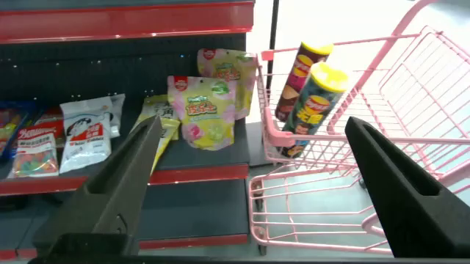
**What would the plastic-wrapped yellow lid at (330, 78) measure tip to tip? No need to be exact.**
7 centimetres

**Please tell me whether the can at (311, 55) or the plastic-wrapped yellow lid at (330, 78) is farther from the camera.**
the can

